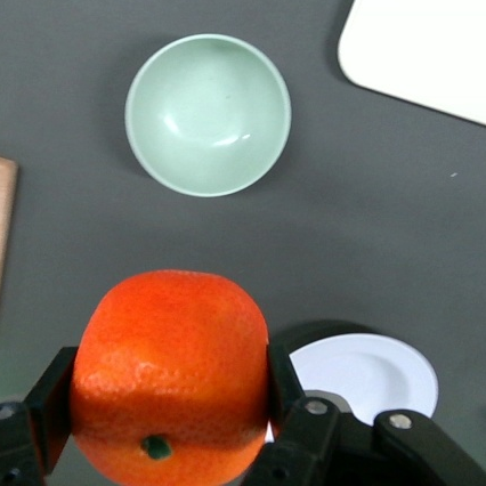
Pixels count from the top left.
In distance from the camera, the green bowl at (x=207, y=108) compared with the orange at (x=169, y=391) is farther.
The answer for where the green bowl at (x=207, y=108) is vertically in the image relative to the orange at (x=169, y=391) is up.
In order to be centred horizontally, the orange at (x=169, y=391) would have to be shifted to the right.
